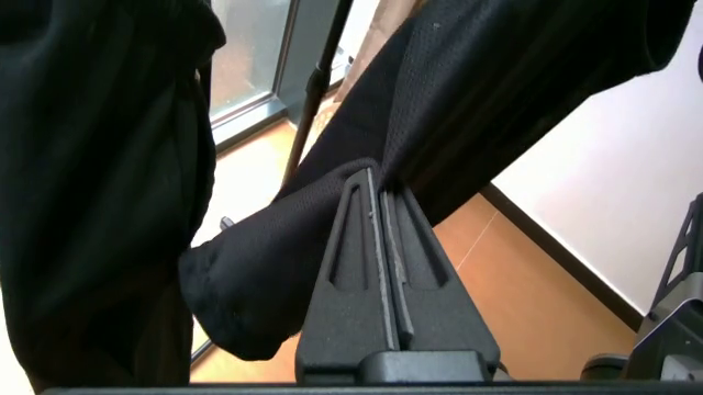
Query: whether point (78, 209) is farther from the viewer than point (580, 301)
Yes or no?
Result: No
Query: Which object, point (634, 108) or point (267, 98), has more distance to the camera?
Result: Point (267, 98)
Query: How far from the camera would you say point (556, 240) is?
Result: 1.57 meters
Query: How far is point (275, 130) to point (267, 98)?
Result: 0.14 meters
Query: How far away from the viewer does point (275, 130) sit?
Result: 1.53 meters
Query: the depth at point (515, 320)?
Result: 1.37 meters
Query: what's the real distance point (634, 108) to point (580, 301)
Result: 0.83 meters
